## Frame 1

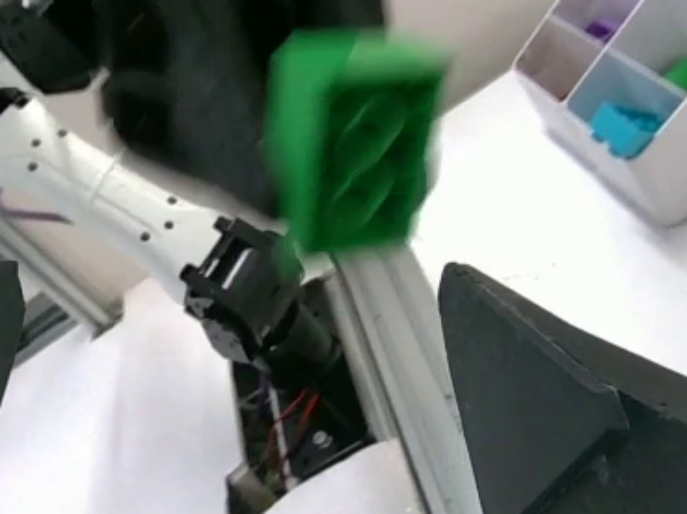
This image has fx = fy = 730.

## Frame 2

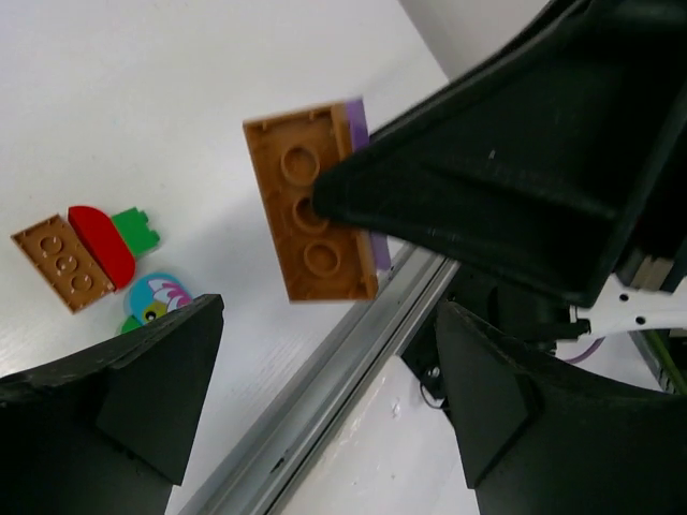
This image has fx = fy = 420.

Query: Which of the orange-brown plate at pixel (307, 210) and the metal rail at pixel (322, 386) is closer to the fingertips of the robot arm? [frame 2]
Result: the orange-brown plate
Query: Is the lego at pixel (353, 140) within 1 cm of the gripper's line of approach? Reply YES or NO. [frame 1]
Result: NO
